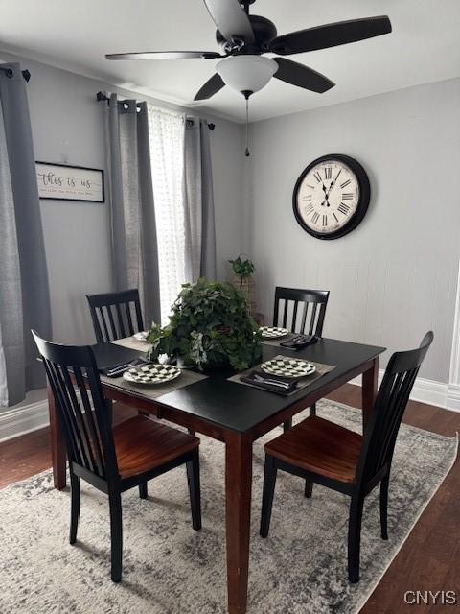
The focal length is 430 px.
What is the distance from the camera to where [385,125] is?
11.4ft

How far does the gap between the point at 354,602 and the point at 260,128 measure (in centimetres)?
398

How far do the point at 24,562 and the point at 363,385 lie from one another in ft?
5.96

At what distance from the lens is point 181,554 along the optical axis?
182cm

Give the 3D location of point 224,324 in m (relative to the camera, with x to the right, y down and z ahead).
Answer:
(-0.02, 0.08, 2.01)

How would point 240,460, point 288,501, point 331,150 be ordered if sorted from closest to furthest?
point 240,460 → point 288,501 → point 331,150

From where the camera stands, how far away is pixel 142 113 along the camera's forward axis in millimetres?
3332

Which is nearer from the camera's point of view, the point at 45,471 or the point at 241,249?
the point at 45,471

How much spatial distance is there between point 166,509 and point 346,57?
2873 mm

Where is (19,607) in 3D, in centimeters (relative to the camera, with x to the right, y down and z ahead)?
(-77, 110, 156)

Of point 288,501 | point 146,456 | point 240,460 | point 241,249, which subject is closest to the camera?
point 240,460

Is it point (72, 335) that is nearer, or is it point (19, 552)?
point (19, 552)

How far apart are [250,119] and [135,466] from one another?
11.9ft

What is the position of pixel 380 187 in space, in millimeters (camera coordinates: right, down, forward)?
(1258, -995, 3557)

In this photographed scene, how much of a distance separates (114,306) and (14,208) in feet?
2.87

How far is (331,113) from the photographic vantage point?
3.76 metres

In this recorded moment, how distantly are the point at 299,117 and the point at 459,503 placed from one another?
3.35 m

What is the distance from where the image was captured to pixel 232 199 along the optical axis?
444 centimetres

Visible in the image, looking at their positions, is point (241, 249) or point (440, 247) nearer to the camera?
point (440, 247)

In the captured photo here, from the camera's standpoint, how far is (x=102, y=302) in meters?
2.75

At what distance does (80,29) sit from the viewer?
2375mm

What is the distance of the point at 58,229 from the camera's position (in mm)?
3021

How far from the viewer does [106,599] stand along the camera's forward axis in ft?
5.24
